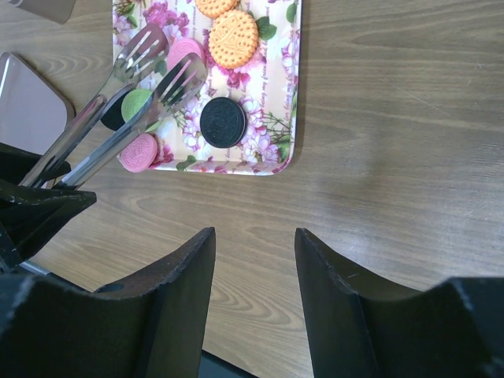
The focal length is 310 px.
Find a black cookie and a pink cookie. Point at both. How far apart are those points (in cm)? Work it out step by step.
Black cookie: at (223, 121), depth ≈ 28.0 cm
Pink cookie: at (138, 155), depth ≈ 32.6 cm
Difference in the image plane ≈ 9.8 cm
Depth difference = 32.6 - 28.0 = 4.6 cm
Distance = √(difference in the image plane² + depth difference²) = √(9.8² + 4.6²) = 10.8 cm
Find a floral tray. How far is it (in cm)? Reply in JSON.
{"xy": [263, 86], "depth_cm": 27.2}
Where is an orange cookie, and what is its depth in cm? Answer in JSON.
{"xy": [233, 43], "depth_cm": 26.8}
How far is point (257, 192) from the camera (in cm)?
28.8
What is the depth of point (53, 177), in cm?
29.4
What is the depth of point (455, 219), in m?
0.22
